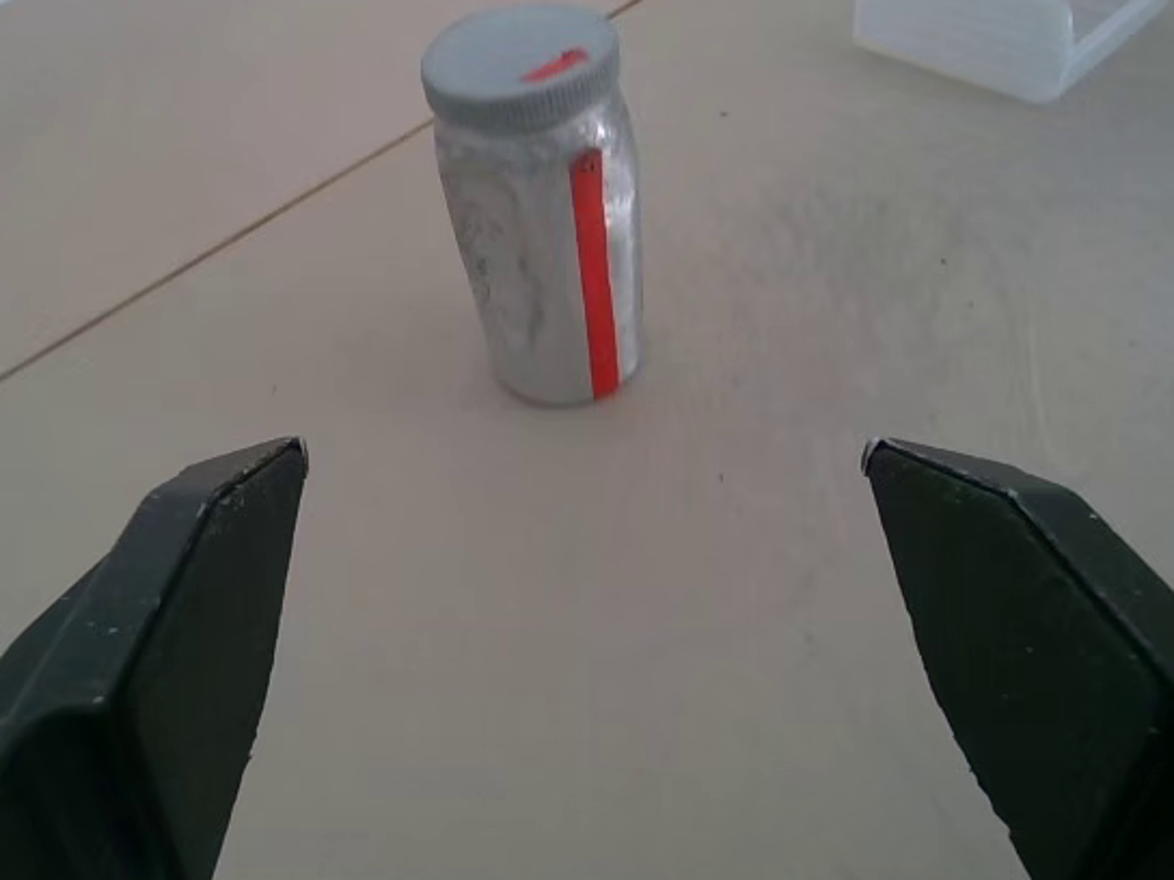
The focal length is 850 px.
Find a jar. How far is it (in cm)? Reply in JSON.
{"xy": [534, 124], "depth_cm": 20.0}
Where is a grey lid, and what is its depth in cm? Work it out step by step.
Pixel: (523, 67)
Edge pixels: (421, 67), (618, 67)
Apparent size = 618 - 421 = 197 px
Actual size ≈ 4.8 cm
Depth = focal length · actual size / apparent size = 850 · 4.8 / 197 = 20.7 cm
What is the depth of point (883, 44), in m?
0.348
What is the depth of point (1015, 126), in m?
0.307
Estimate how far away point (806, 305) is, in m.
0.270
